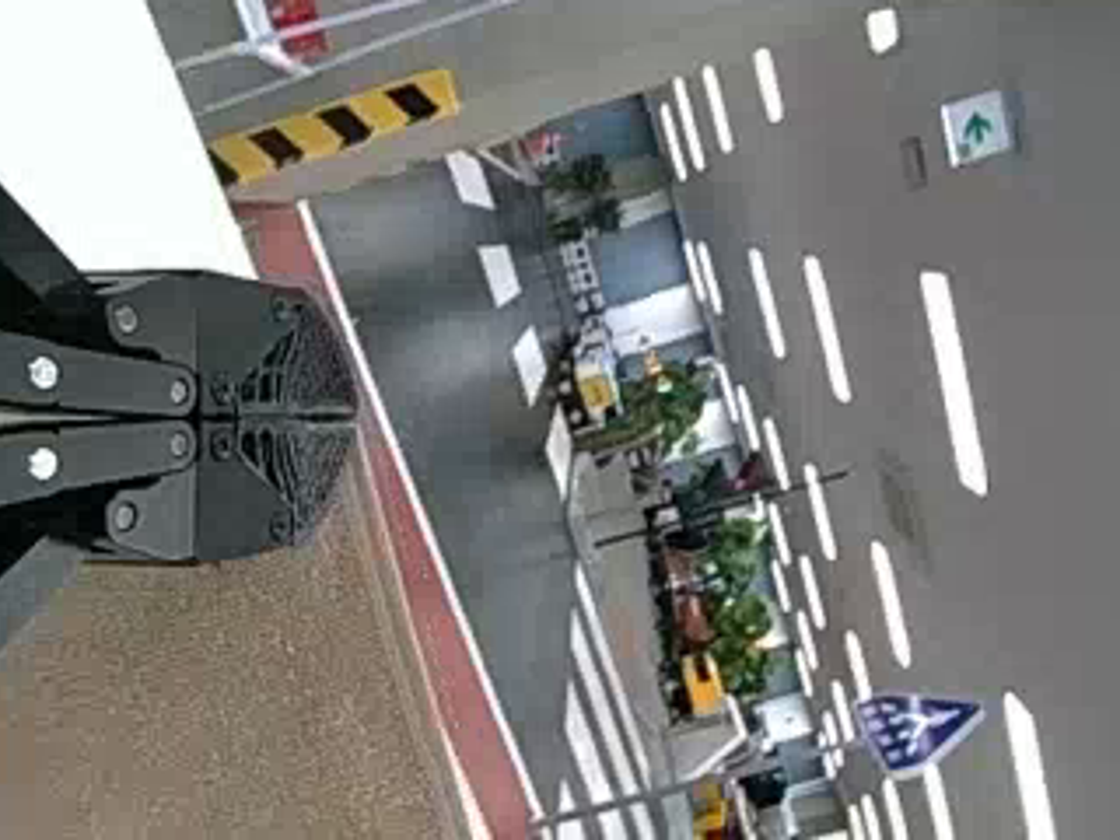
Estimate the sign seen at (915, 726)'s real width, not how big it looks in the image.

Approx. 1.3ft.

